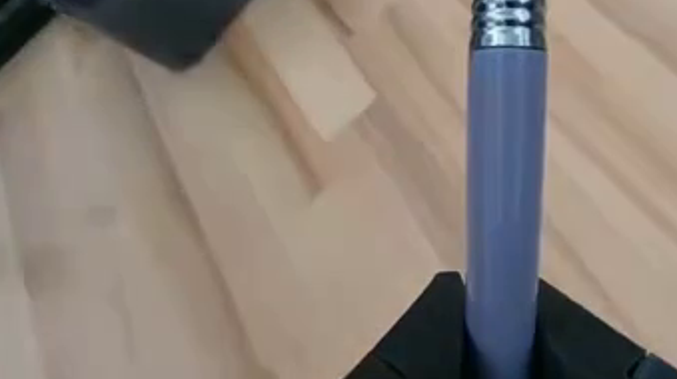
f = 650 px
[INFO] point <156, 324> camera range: 0.405 meters
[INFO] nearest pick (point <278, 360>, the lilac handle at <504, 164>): the lilac handle at <504, 164>
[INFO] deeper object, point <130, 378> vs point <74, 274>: point <74, 274>
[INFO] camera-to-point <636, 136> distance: 0.288 meters
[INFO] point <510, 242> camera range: 0.086 meters
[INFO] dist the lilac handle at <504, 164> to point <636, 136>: 0.235 meters
